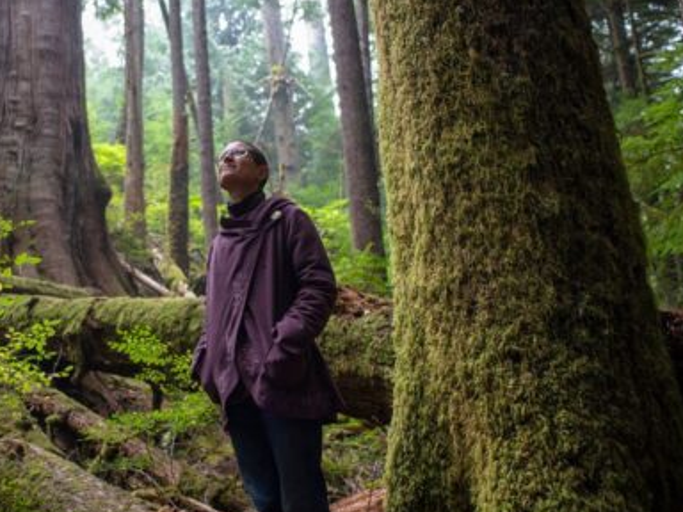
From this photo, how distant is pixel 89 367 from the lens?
6.36 m

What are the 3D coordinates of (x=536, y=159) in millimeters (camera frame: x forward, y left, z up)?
(2913, -721, 373)

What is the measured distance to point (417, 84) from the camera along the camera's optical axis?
3155 mm

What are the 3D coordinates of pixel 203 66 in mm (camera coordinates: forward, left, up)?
(16272, 3196, 4385)

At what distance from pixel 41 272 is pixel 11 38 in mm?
3696

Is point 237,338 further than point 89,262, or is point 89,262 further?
point 89,262

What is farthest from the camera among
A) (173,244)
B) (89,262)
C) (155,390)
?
(173,244)

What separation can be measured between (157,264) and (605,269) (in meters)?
12.5

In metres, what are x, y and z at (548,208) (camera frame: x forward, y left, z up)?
(2.86, -0.75, 0.18)

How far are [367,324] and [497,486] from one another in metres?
1.87

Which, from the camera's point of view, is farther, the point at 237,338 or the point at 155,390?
the point at 155,390

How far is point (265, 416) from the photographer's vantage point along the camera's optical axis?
3115mm

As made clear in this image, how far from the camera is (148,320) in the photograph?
5656mm

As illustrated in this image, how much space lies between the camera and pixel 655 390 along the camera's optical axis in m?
2.88

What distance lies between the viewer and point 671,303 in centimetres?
1169

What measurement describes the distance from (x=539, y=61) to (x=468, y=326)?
108cm

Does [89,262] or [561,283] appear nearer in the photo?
[561,283]

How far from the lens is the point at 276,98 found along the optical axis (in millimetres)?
27222

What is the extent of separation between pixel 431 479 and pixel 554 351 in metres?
0.70

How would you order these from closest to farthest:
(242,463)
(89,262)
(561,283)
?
(561,283)
(242,463)
(89,262)

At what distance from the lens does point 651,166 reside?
282 inches

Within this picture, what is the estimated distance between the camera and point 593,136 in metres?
3.02

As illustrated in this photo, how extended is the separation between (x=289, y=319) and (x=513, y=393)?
90 cm
